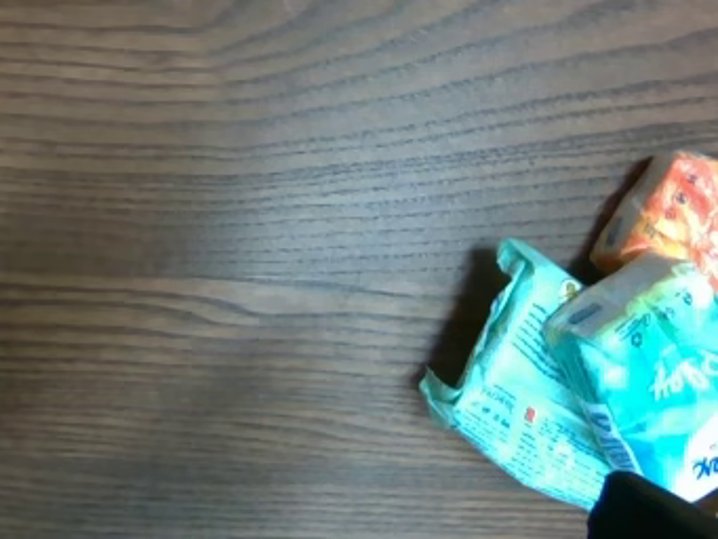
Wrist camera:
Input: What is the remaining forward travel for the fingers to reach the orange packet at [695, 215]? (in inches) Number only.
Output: 6.4
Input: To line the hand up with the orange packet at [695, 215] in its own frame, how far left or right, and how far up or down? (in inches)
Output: right by 6.3, then down by 0.9
